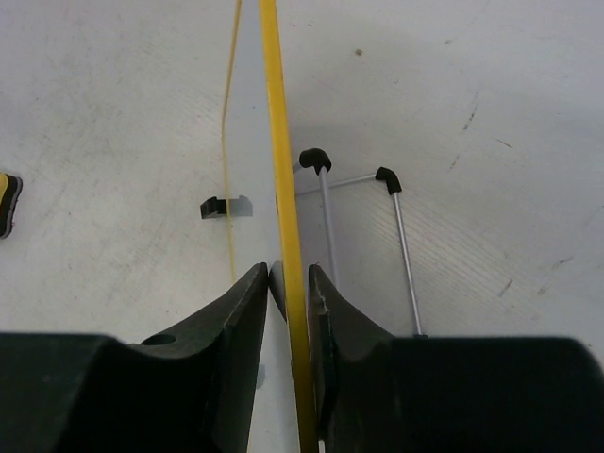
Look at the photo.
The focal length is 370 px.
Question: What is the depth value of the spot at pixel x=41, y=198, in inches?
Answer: 16 inches.

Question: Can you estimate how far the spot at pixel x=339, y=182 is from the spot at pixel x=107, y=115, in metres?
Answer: 0.26 metres.

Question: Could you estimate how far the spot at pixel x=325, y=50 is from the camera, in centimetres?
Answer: 33 centimetres.

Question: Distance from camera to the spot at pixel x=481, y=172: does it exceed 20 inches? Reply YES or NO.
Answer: NO.

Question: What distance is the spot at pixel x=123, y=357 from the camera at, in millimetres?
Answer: 41 millimetres.

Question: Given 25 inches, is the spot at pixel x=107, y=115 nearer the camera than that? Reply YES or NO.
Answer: YES.

